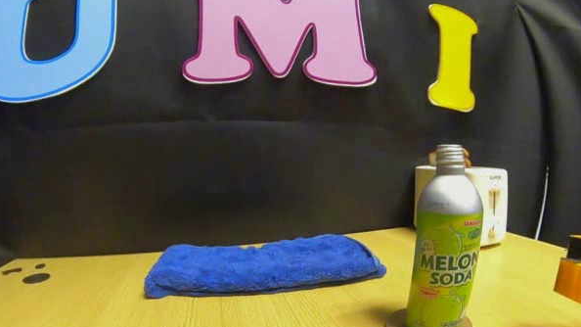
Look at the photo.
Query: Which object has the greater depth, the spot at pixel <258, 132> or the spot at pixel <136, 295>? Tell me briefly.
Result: Looks like the spot at pixel <258, 132>.
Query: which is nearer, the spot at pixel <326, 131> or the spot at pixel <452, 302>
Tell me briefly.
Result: Should be the spot at pixel <452, 302>.
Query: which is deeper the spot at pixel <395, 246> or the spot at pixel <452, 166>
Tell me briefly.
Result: The spot at pixel <395, 246>, I'd say.
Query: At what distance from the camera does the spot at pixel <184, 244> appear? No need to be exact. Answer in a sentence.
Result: The camera is 20 in from the spot at pixel <184, 244>.
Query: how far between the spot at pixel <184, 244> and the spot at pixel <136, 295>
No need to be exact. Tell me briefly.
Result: About 7 in, straight-line.
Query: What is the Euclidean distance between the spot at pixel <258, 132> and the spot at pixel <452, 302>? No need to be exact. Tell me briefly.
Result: Straight line: 16 in.
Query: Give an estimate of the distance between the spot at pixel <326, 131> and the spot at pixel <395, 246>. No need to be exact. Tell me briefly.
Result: Roughly 10 in.
